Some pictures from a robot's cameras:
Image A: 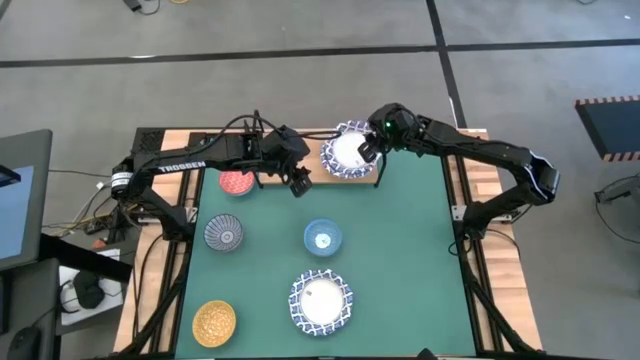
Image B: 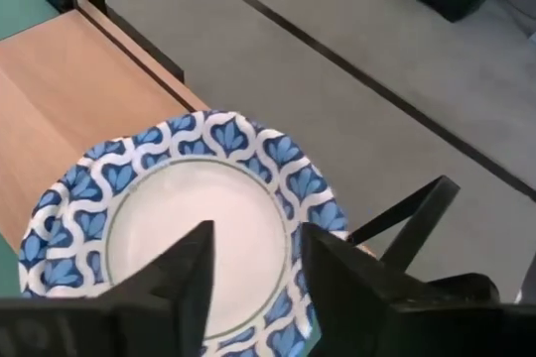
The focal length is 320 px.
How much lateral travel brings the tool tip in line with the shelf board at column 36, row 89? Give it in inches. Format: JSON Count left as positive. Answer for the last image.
{"left_in": 8.9}

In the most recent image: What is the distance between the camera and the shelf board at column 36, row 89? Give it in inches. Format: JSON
{"estimate_in": 13.9}

